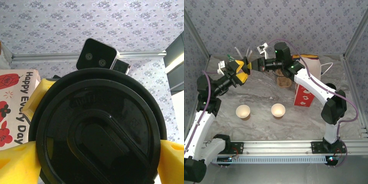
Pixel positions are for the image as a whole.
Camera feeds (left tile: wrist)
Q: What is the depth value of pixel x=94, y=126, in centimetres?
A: 8.3 cm.
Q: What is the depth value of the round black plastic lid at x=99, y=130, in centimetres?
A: 8.3 cm.
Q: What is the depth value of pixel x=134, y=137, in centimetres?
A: 8.3 cm.
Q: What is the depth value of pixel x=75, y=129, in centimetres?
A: 8.3 cm.
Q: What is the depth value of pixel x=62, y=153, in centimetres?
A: 8.3 cm.
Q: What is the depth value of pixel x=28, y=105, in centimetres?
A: 11.0 cm.
